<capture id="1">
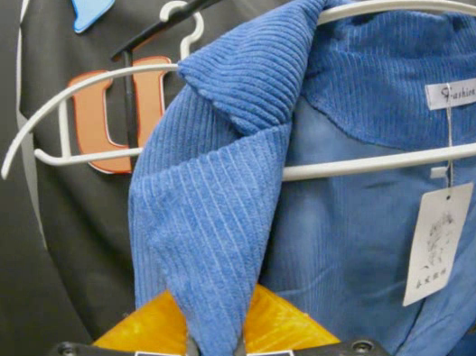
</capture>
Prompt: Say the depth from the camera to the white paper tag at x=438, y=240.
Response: 13.4 centimetres

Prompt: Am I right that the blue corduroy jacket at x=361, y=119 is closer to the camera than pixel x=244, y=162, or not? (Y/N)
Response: N

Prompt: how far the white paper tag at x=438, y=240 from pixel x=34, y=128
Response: 85.1 centimetres

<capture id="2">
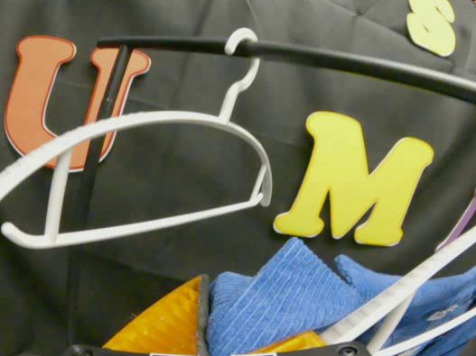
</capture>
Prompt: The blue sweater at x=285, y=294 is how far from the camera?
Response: 11.4 centimetres

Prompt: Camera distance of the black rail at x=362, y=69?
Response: 17.3 centimetres

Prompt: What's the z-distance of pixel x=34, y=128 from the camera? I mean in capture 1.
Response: 63.0 centimetres

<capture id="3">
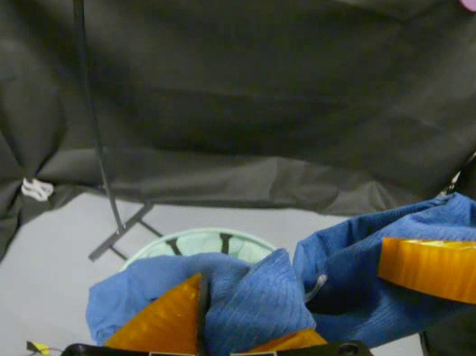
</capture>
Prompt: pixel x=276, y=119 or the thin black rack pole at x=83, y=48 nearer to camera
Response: The thin black rack pole at x=83, y=48

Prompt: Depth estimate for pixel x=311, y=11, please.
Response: 49.8 centimetres

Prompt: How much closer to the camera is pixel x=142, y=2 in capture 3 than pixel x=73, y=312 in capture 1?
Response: 24.6 centimetres

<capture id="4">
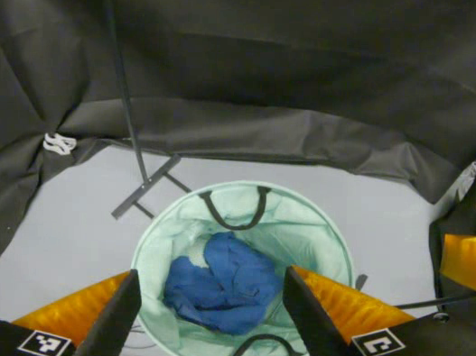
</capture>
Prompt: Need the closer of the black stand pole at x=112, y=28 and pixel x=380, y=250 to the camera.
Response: The black stand pole at x=112, y=28

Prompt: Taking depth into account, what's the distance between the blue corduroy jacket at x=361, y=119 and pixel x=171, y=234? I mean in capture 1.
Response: 10.2 centimetres

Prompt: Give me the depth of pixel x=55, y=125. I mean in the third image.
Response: 72.7 centimetres

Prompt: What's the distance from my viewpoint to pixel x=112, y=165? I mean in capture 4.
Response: 97.1 centimetres

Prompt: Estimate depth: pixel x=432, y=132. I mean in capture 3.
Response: 74.9 centimetres

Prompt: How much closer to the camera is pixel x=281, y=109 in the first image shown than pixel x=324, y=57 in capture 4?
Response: 50.0 centimetres

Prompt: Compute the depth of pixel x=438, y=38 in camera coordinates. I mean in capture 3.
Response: 50.4 centimetres

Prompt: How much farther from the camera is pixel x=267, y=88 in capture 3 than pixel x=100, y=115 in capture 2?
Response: 37.5 centimetres

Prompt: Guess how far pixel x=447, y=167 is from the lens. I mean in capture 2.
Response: 58.6 centimetres

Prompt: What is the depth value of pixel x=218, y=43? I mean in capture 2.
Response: 21.5 centimetres

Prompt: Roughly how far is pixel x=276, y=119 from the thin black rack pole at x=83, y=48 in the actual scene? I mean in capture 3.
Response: 50.9 centimetres

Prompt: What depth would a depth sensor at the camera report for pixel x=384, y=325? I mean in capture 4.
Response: 9.5 centimetres

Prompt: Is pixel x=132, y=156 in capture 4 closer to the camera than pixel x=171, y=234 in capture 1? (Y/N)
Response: N

